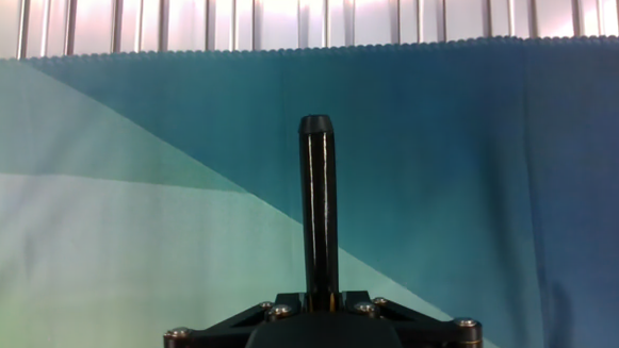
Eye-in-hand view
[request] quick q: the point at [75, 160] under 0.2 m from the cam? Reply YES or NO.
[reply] NO.
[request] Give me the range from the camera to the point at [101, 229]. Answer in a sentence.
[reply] The z-distance from the camera to the point at [101, 229] is 0.392 m.
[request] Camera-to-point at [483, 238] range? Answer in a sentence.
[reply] The camera is separated from the point at [483, 238] by 0.388 m.
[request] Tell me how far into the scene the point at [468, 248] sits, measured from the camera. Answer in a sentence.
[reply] From where the picture was taken, the point at [468, 248] is about 0.387 m away.
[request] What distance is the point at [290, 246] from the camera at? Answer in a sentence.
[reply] In camera coordinates, the point at [290, 246] has a depth of 0.389 m.
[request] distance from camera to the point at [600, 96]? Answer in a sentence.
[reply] The z-distance from the camera to the point at [600, 96] is 0.400 m.
